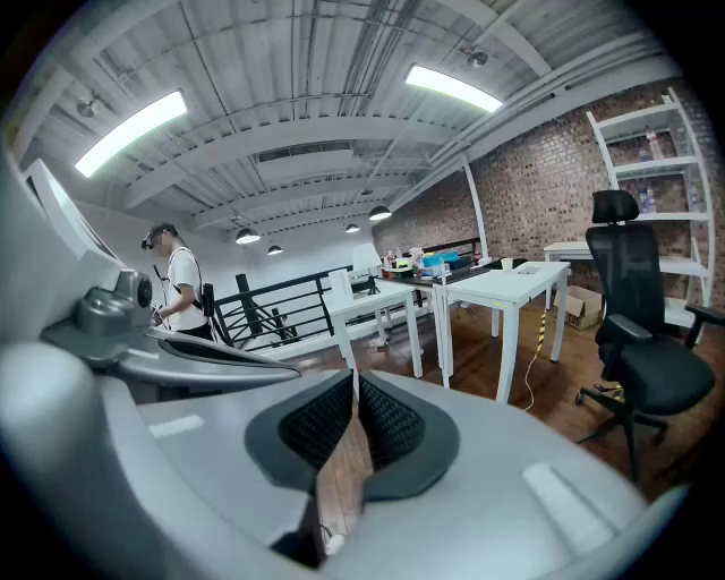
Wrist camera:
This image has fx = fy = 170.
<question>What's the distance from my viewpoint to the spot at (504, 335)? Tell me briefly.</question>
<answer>Roughly 64 centimeters.</answer>
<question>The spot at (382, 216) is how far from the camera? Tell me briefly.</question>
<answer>Around 374 centimeters.</answer>
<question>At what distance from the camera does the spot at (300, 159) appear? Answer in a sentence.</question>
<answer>The camera is 205 centimeters from the spot at (300, 159).</answer>
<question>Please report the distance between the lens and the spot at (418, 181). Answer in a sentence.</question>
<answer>The camera is 383 centimeters from the spot at (418, 181).</answer>
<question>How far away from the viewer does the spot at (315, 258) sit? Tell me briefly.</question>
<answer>Somewhere near 572 centimeters.</answer>
